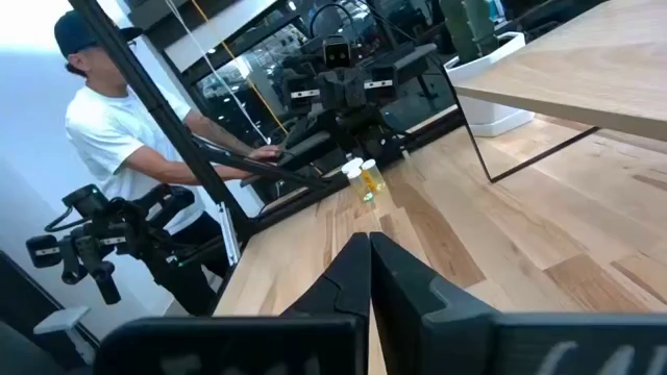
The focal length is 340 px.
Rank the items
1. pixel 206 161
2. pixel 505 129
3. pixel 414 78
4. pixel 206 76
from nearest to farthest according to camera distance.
pixel 505 129
pixel 206 161
pixel 414 78
pixel 206 76

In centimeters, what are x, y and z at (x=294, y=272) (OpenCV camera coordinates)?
(-7.5, 13.5, 54.0)

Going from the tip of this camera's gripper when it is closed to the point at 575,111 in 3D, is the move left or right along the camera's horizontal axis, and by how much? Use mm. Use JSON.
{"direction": "right", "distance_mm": 136}

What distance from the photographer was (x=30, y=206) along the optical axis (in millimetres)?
1761

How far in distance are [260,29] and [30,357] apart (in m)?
3.262

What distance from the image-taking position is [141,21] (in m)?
3.410

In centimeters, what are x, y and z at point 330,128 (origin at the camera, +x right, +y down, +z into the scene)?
(-3.5, -20.1, 115.3)

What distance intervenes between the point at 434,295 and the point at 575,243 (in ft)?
1.038

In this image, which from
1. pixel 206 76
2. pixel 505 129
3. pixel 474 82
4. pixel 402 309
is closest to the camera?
pixel 402 309

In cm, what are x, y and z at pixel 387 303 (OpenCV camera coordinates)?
(1.1, 2.7, 7.9)

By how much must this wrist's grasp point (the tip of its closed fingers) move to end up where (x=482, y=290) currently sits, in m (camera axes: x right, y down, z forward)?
(0.122, 0.078, 0.209)

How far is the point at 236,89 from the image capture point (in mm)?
3733

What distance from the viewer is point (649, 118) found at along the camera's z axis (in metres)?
0.160

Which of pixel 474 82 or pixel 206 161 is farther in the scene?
pixel 206 161

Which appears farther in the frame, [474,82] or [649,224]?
[474,82]

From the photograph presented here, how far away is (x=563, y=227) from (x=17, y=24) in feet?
9.897

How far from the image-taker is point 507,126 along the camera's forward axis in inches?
22.92

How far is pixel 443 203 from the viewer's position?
49.0 cm

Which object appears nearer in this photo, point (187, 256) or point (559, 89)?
point (559, 89)

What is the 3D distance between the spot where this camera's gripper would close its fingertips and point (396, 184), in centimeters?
53.5

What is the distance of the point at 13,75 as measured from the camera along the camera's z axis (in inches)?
76.02

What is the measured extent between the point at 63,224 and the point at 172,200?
0.237 meters

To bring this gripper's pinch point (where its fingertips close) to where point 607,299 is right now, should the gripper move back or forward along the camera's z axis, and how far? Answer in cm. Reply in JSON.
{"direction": "forward", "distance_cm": 14.2}

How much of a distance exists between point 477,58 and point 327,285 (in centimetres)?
60.0

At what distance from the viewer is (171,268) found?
850mm

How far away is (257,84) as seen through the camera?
3.748 m

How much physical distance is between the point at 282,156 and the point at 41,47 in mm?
2188
